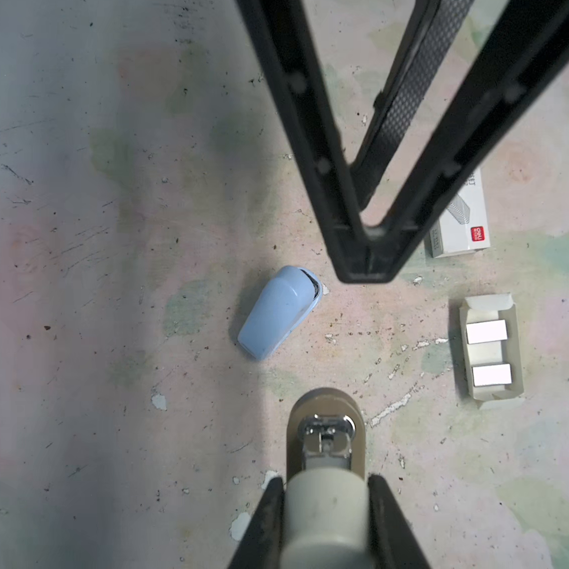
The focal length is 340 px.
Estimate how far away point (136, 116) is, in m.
0.24
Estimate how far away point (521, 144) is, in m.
0.23
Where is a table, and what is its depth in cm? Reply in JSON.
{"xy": [65, 229], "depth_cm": 24.3}
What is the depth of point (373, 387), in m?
0.23
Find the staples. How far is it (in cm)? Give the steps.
Position in the image: (486, 330)
Endpoints: (466, 334), (506, 329)
Size in the image = √((506 - 466)² + (334 - 329)²) = 40 px
Real size ≈ 2.6 cm
Depth = focal length × real size / size in the image = 340 × 2.6 / 40 = 22.1 cm
